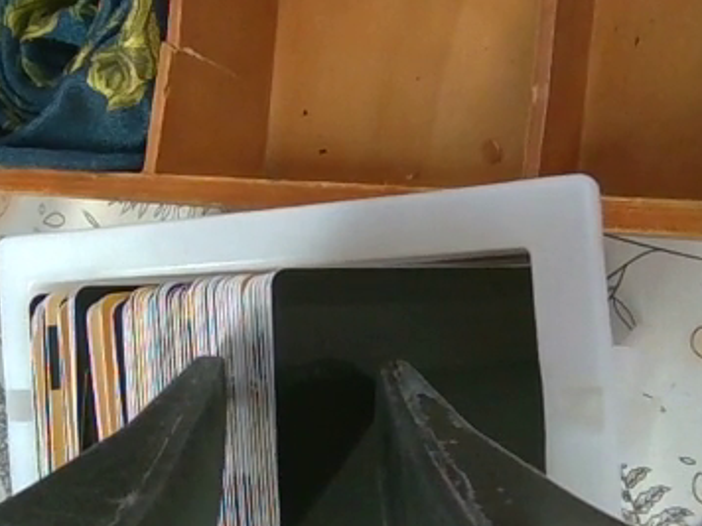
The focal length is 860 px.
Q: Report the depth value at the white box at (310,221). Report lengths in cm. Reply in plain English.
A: From the viewpoint of this photo, the white box at (310,221) is 14.5 cm away.
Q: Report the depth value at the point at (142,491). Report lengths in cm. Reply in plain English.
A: From the viewpoint of this photo, the point at (142,491) is 8.5 cm away.
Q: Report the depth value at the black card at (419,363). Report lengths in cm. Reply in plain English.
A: From the viewpoint of this photo, the black card at (419,363) is 14.3 cm away.
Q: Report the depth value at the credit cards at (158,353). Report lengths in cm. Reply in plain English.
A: From the viewpoint of this photo, the credit cards at (158,353) is 14.9 cm away.
